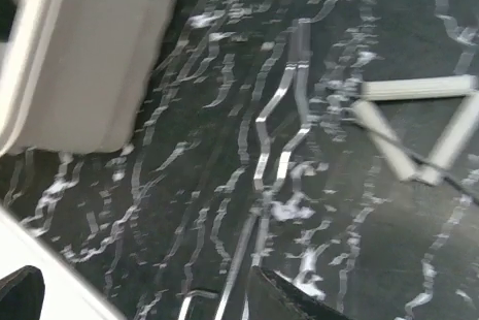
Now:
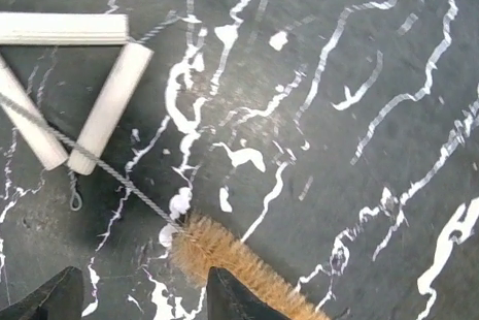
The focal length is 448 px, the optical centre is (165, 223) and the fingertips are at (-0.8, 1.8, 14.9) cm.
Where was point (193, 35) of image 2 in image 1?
out of view
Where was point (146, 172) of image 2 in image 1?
out of view
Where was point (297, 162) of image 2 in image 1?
out of view
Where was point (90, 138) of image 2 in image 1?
[438, 156]
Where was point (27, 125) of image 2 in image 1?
[390, 148]
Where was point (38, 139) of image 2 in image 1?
[397, 157]
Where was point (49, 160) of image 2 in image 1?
[405, 172]
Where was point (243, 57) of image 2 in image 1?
out of view
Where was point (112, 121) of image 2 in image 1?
[459, 145]
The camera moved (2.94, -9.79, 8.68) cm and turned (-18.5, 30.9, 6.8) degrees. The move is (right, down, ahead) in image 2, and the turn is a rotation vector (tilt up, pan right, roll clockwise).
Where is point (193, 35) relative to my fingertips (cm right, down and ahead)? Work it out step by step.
Same point in image 1: out of view, so can't triangulate
Estimated depth ≈ 17.4 cm
Right of the camera = (x − centre x) × depth / focal length = (193 − 165) × 17.4 / 448 = 1.1 cm
Down from the camera = (y − centre y) × depth / focal length = (35 − 223) × 17.4 / 448 = -7.3 cm
Offset = (right, down, depth) − fingertips = (1.1, -7.3, 17.4) − (-0.8, 1.8, 14.9) = (1.9, -9.1, 2.5) cm
Between the fingers? no
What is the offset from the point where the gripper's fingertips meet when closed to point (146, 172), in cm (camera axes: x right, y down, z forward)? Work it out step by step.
Same point in image 1: out of view, so can't triangulate
Estimated depth ≈ 19.0 cm
Right of the camera = (x − centre x) × depth / focal length = (146 − 165) × 19.0 / 448 = -0.8 cm
Down from the camera = (y − centre y) × depth / focal length = (172 − 223) × 19.0 / 448 = -2.2 cm
Offset = (right, down, depth) − fingertips = (-0.8, -2.2, 19.0) − (-0.8, 1.8, 14.9) = (0.0, -4.0, 4.1) cm
Between the fingers? no
